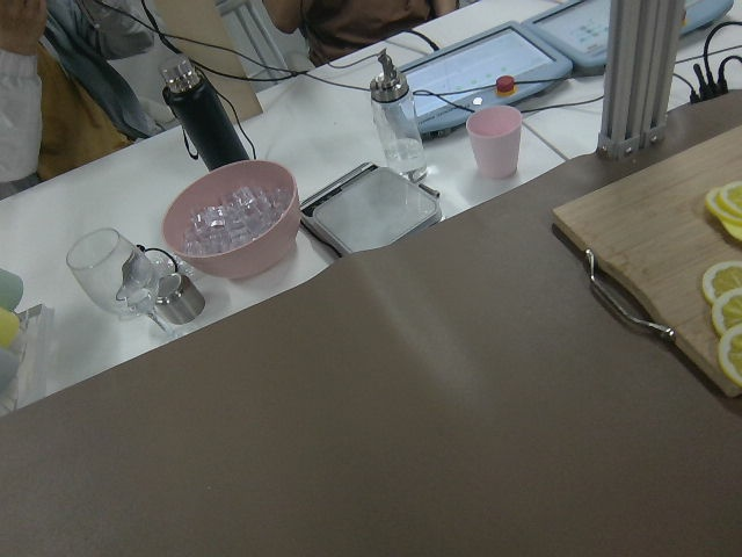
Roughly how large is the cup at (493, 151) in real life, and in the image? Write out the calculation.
True size ≈ 9.9 cm
Edges: (493, 106), (493, 178)
Size in pixels = 178 − 106 = 72 px
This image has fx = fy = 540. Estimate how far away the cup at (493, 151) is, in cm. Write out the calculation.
Distance from the camera = focal length × true size / size in pixels = 540 × 9.9 / 72 = 74.2 cm
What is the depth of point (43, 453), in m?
0.53
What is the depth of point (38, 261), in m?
0.92
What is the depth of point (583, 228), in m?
0.52
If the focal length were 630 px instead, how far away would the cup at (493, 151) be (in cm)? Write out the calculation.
Distance from the camera = focal length × true size / size in pixels = 630 × 9.9 / 72 = 86.6 cm
